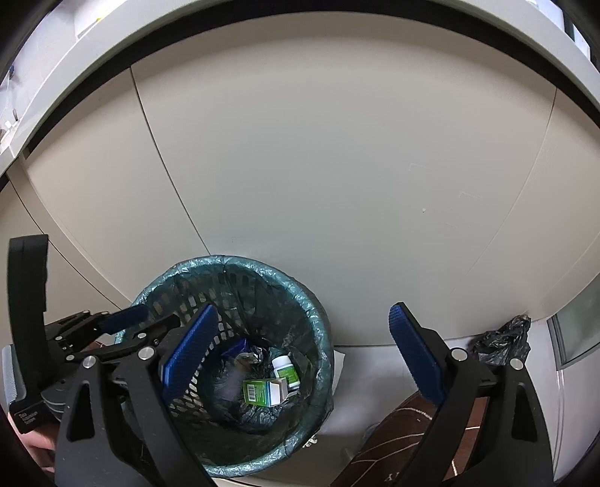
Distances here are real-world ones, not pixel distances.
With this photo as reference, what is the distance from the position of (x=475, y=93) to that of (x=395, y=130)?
7.7cm

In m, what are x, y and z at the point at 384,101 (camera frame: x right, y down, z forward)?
(0.056, -0.101, 0.135)

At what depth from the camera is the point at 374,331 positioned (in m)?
0.484

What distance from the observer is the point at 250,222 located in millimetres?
248

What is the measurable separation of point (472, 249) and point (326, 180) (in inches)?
8.35

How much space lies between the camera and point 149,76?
12.1 cm

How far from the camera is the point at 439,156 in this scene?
0.160m

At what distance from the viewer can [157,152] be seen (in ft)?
0.599

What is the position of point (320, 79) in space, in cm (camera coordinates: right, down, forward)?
(1.0, -11.3, 12.9)

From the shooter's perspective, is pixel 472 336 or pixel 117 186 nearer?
pixel 117 186

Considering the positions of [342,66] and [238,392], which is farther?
[238,392]

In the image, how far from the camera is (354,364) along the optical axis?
581 millimetres

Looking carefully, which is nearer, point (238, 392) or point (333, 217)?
point (333, 217)

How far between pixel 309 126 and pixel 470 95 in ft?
0.428

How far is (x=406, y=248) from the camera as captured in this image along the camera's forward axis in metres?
0.253

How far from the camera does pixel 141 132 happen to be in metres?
0.163

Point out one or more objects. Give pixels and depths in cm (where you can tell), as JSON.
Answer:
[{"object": "crumpled black plastic bag", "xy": [503, 341]}, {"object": "bin", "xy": [233, 262], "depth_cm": 29.5}]

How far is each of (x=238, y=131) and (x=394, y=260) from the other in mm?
226
